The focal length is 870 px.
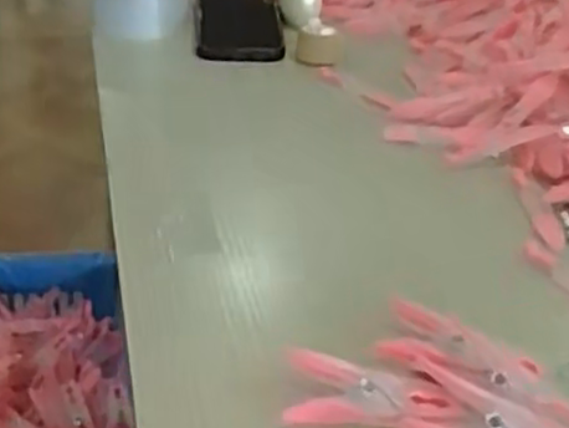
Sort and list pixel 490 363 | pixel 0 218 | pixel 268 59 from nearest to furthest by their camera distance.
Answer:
pixel 490 363 → pixel 268 59 → pixel 0 218

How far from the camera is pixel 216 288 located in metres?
0.475

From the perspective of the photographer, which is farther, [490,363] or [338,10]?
[338,10]

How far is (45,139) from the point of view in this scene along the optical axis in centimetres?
174.2

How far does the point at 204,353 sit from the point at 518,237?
203 mm

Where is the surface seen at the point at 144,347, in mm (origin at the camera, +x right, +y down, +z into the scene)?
(-72, 68, 450)

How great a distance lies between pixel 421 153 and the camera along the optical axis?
0.606 metres

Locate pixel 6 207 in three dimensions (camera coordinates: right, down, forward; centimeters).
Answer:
(-53.5, -1.1, 162.8)

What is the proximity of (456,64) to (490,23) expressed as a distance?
0.064m

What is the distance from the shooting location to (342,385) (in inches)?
16.05

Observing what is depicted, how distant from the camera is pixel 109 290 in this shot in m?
0.996

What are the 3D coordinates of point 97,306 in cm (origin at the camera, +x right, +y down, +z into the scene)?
(-21.6, 10.6, 99.6)

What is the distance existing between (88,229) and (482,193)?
1.166m

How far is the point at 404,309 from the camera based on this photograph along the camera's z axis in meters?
0.448

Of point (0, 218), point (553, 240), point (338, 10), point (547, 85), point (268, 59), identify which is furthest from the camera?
point (0, 218)

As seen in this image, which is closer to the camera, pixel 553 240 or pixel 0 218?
pixel 553 240

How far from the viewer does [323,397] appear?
1.329 feet

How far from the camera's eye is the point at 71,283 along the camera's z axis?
0.991 m

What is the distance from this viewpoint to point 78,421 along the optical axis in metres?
0.830

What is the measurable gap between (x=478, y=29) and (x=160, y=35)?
26.1cm

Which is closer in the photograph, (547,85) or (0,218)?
(547,85)

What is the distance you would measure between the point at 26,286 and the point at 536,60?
0.619 meters
